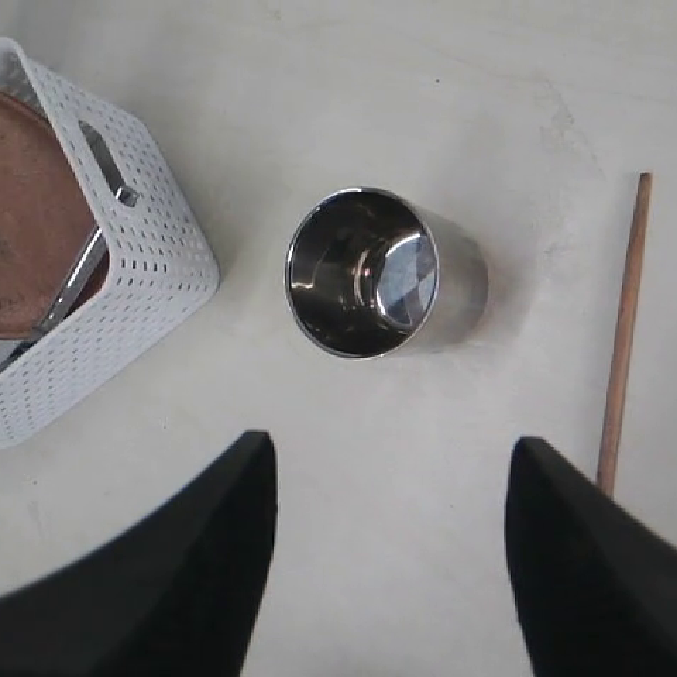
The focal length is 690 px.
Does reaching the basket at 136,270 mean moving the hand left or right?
Left.
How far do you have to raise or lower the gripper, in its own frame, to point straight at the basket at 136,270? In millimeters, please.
26 mm down.
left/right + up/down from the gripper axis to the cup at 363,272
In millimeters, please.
4 mm left and 23 mm down.
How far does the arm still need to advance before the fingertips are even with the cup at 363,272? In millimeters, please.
Roughly 207 mm.
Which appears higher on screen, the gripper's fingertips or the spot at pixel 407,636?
The gripper's fingertips.
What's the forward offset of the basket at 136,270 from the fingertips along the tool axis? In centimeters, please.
Roughly 22.2 cm.
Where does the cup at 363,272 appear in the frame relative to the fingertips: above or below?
Above.
